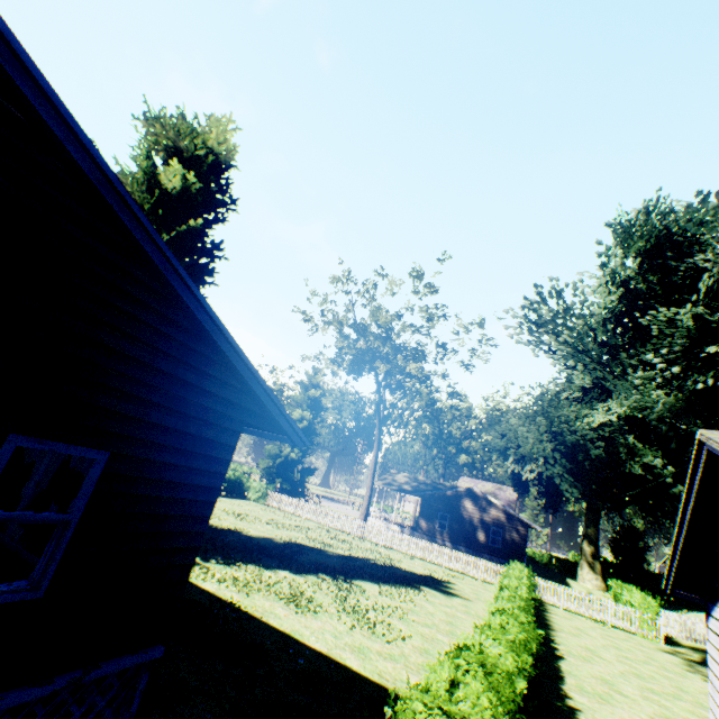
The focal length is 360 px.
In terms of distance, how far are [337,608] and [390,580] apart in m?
6.96

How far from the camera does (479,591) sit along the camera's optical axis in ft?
70.2

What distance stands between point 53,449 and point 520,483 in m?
49.9

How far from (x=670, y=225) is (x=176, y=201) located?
19.8 m

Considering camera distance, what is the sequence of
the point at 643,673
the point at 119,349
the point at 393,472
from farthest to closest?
the point at 393,472 → the point at 643,673 → the point at 119,349

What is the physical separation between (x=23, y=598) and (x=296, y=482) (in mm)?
38032

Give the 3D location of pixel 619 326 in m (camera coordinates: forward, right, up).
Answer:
(16.28, 11.78, 1.50)

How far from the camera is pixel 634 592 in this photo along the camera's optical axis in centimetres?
2258

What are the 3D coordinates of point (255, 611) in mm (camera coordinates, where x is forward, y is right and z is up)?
(10117, -2924, -7098)

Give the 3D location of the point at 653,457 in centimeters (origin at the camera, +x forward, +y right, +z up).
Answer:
(3216, 2628, -879)

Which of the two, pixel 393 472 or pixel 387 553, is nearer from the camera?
pixel 387 553

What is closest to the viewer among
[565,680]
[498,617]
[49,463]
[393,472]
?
[49,463]

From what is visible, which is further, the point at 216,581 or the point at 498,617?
the point at 216,581

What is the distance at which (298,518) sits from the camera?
3125cm

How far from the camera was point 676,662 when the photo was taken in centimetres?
1750

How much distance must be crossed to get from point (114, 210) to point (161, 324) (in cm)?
155

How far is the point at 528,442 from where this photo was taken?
3866 cm

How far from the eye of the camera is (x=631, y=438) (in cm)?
3266

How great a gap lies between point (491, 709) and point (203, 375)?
20.7 ft

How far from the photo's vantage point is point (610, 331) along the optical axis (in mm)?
14211

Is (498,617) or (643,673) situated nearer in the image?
(498,617)

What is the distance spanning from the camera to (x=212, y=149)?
1859 centimetres

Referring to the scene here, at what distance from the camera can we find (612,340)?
14320 mm
